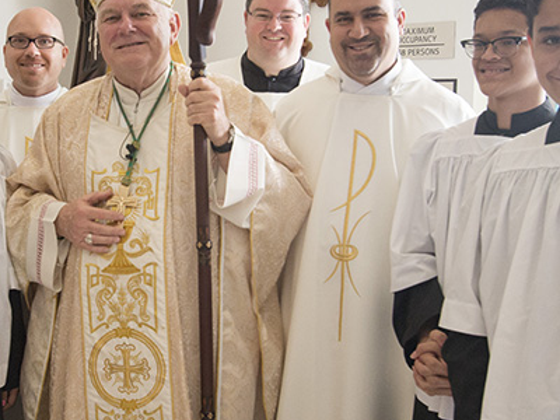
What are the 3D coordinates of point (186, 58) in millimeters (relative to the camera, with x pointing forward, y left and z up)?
(5629, 612, 998)

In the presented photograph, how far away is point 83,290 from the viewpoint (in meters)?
2.40

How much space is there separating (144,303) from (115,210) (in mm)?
273

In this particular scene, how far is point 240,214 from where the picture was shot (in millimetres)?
2356

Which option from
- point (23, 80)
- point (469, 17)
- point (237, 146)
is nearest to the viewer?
point (237, 146)

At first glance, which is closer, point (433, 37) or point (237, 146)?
point (237, 146)

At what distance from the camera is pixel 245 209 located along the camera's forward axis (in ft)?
7.70

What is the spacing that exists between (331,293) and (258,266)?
8.7 inches

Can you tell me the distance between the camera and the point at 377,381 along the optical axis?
8.02 feet

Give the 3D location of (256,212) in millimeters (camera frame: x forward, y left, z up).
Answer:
(2395, 65, -6)

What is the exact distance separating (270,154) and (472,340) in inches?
36.7

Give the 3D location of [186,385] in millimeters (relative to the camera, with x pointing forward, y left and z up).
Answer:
(2367, 257, -484)

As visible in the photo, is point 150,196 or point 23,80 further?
point 23,80

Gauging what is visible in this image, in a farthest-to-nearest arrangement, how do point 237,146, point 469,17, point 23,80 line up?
point 469,17
point 23,80
point 237,146

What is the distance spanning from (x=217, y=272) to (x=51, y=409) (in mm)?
636

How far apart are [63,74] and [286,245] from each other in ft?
11.9

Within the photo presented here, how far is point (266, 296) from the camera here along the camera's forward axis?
8.16 ft

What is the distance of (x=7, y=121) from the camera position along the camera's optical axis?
321 cm

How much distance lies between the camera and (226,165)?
229 centimetres

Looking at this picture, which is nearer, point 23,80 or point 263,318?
point 263,318

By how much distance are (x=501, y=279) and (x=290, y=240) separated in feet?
2.72

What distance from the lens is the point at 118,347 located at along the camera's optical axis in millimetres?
2377

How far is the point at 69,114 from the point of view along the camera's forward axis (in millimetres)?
2574
